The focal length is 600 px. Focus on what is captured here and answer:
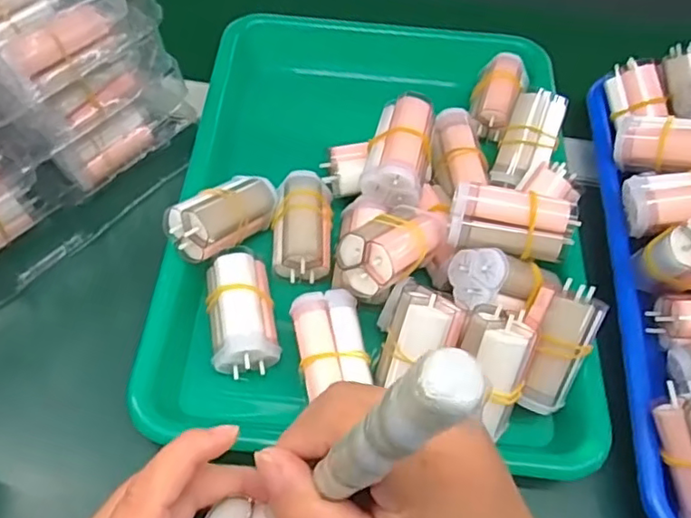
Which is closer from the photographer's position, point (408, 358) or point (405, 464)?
point (405, 464)

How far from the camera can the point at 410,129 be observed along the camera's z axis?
1.163ft

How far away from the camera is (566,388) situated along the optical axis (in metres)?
0.324

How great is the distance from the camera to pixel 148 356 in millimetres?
320

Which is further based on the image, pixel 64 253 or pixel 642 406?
pixel 64 253

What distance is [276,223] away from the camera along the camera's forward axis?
1.220 feet

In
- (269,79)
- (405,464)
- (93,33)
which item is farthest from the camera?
(269,79)

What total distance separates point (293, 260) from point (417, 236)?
0.077m

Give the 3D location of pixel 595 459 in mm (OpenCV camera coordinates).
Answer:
(128, 102, 305)

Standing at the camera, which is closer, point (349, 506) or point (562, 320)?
point (349, 506)

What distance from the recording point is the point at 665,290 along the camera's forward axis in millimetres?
366

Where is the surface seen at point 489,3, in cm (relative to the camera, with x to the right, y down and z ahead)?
(43.4, -77.2, 180.2)

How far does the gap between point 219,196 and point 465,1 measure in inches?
67.65

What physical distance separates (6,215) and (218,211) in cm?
13.5

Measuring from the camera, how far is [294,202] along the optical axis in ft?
1.216

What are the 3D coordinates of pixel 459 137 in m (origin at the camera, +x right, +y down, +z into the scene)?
(0.077, -0.082, 0.403)

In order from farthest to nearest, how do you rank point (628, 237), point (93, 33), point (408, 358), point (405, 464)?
point (628, 237), point (93, 33), point (408, 358), point (405, 464)

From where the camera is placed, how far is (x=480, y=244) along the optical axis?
0.334 m

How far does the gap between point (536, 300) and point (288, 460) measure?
0.173 metres

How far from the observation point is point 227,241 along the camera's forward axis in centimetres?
35.1

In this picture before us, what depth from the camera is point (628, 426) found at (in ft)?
1.044

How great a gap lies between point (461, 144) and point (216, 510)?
0.882ft

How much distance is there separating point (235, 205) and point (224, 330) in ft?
0.250
